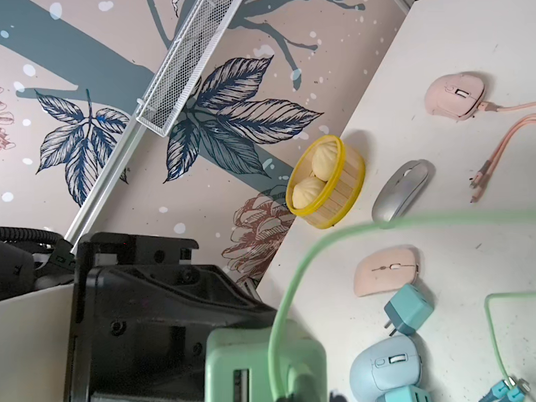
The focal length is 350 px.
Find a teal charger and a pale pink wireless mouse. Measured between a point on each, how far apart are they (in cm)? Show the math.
Teal charger: at (407, 309), depth ~ 42.0 cm
Pale pink wireless mouse: at (455, 93), depth ~ 50.0 cm
Difference across the image ~ 28.6 cm
Depth difference = 50.0 - 42.0 = 8.0 cm
Straight-line distance = sqrt(difference across the image**2 + depth difference**2) = sqrt(28.6**2 + 8.0**2) = 29.7 cm
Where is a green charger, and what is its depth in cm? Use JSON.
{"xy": [239, 401], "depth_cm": 11.1}
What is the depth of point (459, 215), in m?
0.447
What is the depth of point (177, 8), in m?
0.645
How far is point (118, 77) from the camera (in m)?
0.637
